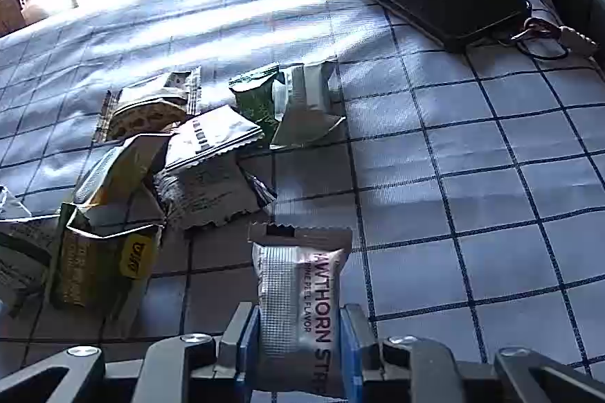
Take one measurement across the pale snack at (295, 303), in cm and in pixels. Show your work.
Physical size ≈ 4.1 cm
Endpoints: (291, 390), (300, 229)
Size in pixels = √((300 - 291)² + (390 - 229)²) = 161 px
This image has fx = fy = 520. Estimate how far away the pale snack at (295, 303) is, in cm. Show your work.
Distance from the camera = focal length · physical size / size in pixels = 520 · 4.1 / 161 = 13.2 cm
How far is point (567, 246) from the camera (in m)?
0.205
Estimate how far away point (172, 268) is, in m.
0.239
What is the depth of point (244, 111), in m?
0.286
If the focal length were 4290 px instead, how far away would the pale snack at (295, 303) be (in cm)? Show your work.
Distance from the camera = focal length · physical size / size in pixels = 4290 · 4.1 / 161 = 109.2 cm
